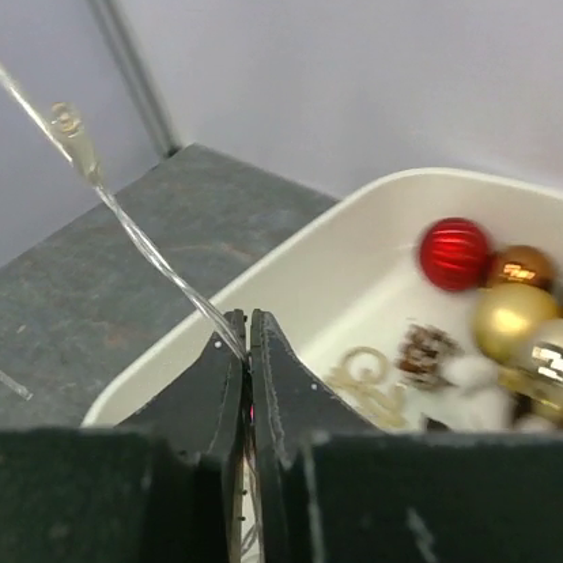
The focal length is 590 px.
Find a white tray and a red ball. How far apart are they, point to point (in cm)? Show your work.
White tray: pixel (340, 284), depth ≈ 47.7 cm
Red ball: pixel (456, 246), depth ≈ 43.5 cm
Gap in the image plane ≈ 8.5 cm
Depth gap = 47.7 − 43.5 = 4.2 cm
Straight-line distance = √(gap in the image plane² + depth gap²) = √(8.5² + 4.2²) = 9.5 cm
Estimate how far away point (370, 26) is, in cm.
44.9
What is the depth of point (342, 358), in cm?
45.0
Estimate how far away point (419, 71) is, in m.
0.438
